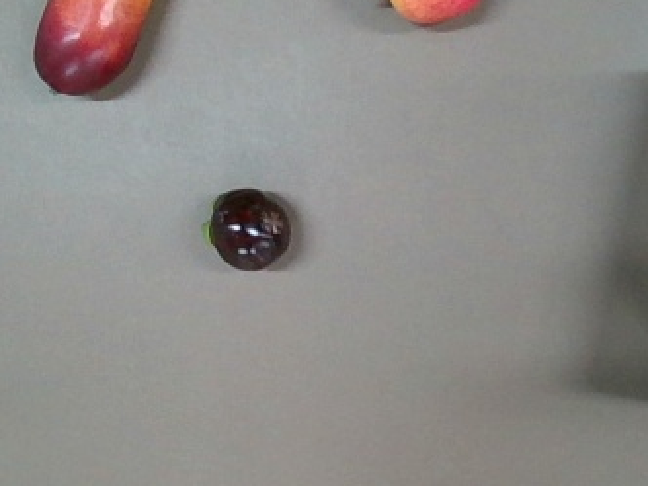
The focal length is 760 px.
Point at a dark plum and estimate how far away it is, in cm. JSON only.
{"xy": [250, 231], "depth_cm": 54.6}
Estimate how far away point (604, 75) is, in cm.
56.7
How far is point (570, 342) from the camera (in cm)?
60.2
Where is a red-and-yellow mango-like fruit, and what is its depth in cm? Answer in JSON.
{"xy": [98, 4], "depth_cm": 52.2}
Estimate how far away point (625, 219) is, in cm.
58.4
